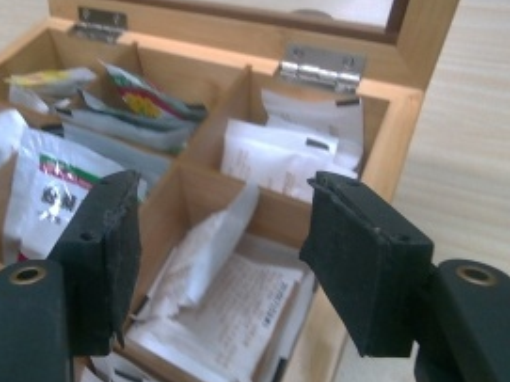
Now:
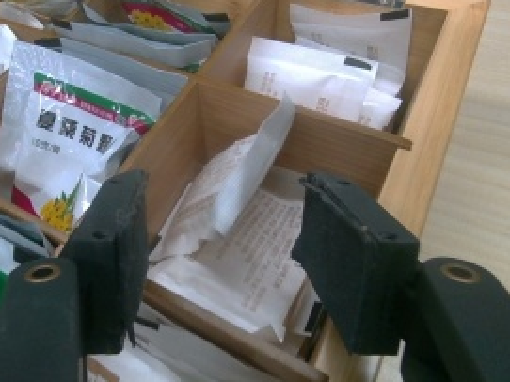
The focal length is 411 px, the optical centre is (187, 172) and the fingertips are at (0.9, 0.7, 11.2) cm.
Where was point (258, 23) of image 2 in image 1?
[234, 107]
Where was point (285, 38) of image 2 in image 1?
[259, 117]
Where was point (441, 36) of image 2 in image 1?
[384, 123]
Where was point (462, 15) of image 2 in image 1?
[401, 105]
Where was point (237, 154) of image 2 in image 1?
[212, 227]
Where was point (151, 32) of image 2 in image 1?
[140, 120]
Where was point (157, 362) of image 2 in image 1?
out of view
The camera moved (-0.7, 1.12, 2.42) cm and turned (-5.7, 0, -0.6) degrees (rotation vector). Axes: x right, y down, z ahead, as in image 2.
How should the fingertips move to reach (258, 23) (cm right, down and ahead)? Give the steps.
In image 1: (234, 107)
Lens distortion: small
With the camera's turn undone = (234, 107) rotated by (5.7, 0, 0.6) degrees = (236, 65)
Parallax in y = 65 - 23 = 42 px
Pixels from centre = 65 - 172 = -107 px
Depth = (focal length * move down - pixels from centre * move ahead) / parallax = (411 * 1.12 - (-107) * 2.42) / 42 = (460.32 - (-258.94)) / 42 = 719.26 / 42 = 17.1 cm
Right of the camera = (x - centre x) * depth / focal length = (258 - 187) * 17.1 / 411 = 3.0 cm
Down from the camera = (y - centre y) * depth / focal length = (23 - 172) * 17.1 / 411 = -6.2 cm
From the fingertips = (right, down, depth) - fingertips = (3.0, -6.2, 17.1) - (0.9, 0.7, 11.2) = (2.1, -6.9, 5.9) cm
Between the fingers? no
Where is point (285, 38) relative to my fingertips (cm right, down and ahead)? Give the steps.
In image 1: (259, 117)
Lens distortion: small
With the camera's turn undone = (259, 117) rotated by (5.7, 0, 0.6) degrees = (261, 75)
Parallax in y = 75 - 38 = 37 px
Pixels from centre = 75 - 172 = -97 px
Depth = (focal length * move down - pixels from centre * move ahead) / parallax = (411 * 1.12 - (-97) * 2.42) / 37 = (460.32 - (-234.74)) / 37 = 695.06 / 37 = 18.8 cm
Right of the camera = (x - centre x) * depth / focal length = (285 - 187) * 18.8 / 411 = 4.5 cm
Down from the camera = (y - centre y) * depth / focal length = (38 - 172) * 18.8 / 411 = -6.1 cm
From the fingertips = (right, down, depth) - fingertips = (4.5, -6.1, 18.8) - (0.9, 0.7, 11.2) = (3.6, -6.8, 7.6) cm
Between the fingers? no
